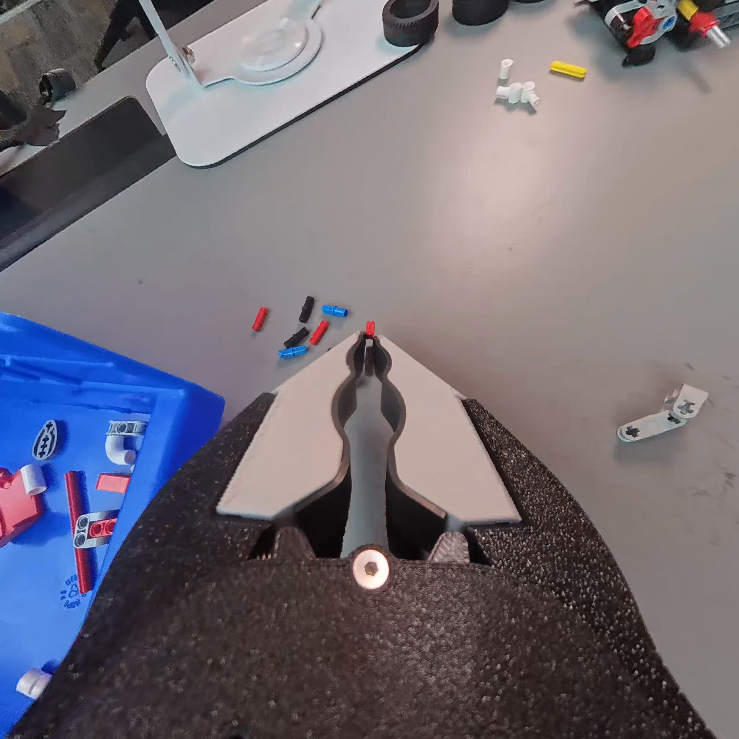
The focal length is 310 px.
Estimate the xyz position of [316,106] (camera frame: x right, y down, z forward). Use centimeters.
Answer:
(-4.2, -20.7, 24.4)

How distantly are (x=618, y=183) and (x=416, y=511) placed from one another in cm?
22.3

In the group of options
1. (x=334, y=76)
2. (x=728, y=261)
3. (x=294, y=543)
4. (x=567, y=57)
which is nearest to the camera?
(x=294, y=543)

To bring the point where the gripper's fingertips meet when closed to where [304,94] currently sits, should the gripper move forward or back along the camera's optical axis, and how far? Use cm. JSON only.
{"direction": "forward", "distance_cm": 9.3}

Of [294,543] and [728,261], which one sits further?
[728,261]

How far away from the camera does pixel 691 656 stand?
0.115 metres

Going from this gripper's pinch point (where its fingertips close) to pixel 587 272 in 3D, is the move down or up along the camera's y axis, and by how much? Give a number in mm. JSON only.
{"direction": "up", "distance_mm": 38}

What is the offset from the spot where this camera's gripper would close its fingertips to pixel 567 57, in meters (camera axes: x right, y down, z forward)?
(0.138, -0.203, 0.063)

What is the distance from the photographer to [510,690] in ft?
0.131

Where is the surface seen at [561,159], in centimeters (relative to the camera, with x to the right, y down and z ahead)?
(11.9, -12.9, 19.1)

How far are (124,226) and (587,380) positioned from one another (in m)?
0.328

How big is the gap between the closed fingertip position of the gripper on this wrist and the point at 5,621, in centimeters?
23.5

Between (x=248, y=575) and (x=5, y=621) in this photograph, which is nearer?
(x=248, y=575)

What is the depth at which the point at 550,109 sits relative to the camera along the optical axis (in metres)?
0.205

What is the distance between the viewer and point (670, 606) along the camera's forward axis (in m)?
0.120

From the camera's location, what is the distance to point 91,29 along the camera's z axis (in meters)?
1.823

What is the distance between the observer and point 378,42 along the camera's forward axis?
250 mm

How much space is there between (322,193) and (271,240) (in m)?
0.049

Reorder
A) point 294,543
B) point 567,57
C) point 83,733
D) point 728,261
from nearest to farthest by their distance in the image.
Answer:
point 83,733 < point 294,543 < point 728,261 < point 567,57

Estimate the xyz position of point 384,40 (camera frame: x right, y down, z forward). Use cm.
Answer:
(1.2, -26.4, 24.9)

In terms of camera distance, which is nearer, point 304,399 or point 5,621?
point 304,399

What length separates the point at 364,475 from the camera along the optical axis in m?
0.154

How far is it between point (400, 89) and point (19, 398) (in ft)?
1.119

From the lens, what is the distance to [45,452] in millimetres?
179

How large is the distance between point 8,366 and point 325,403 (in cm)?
13.7

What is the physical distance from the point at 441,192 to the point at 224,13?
326mm

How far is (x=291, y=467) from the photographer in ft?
0.242
